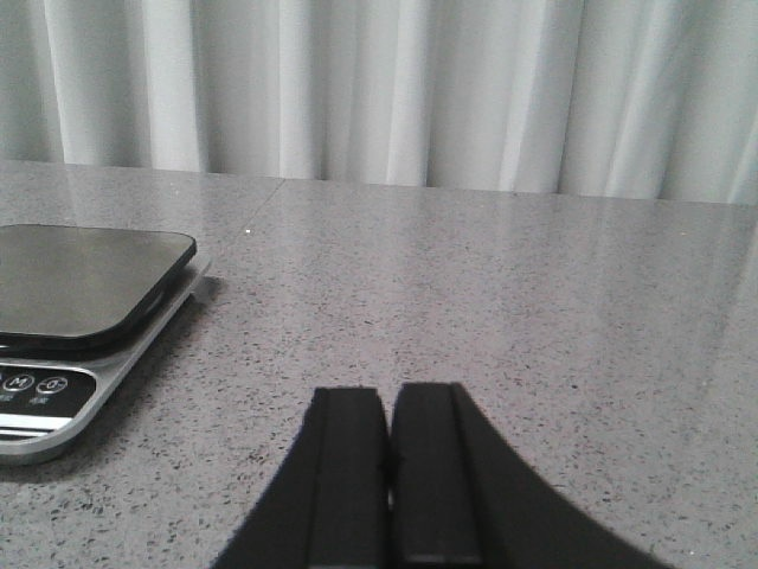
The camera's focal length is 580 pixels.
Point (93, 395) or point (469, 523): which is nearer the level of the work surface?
Point (93, 395).

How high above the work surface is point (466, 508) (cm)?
11.5 cm.

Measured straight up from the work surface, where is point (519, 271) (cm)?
0.0 cm.

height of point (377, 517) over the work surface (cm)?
11.7 cm.

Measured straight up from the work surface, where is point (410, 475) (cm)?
11.4 cm.

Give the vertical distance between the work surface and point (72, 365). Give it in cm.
2.3 cm.

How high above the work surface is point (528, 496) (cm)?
11.9 cm.

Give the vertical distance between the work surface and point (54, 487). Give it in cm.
0.0 cm.

